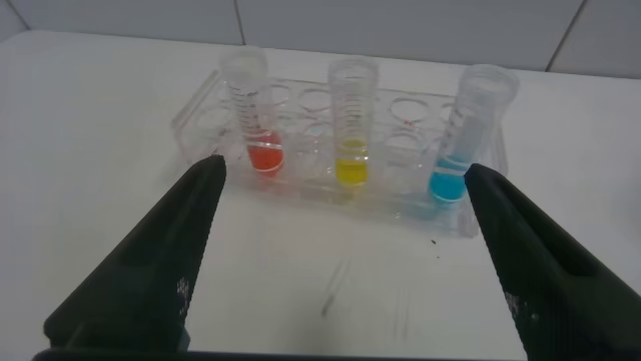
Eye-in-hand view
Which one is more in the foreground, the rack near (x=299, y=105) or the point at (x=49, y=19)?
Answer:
The rack near (x=299, y=105).
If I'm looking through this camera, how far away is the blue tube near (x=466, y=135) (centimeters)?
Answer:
~19.9cm.
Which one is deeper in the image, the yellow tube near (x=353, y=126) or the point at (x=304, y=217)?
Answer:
The point at (x=304, y=217).
